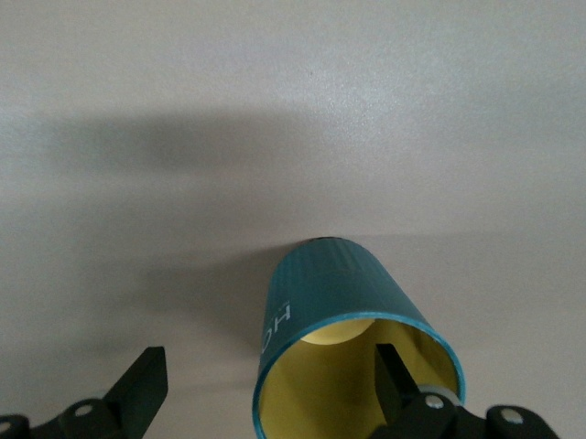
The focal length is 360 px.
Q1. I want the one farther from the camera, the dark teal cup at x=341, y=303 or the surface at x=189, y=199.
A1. surface at x=189, y=199

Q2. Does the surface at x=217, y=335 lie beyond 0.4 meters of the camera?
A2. No.

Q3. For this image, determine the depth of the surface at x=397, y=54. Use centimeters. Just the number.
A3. 18.7

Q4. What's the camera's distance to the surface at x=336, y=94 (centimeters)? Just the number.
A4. 19.1

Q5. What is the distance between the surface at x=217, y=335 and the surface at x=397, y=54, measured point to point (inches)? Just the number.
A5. 7.8

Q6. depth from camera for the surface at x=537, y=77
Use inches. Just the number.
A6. 7.6

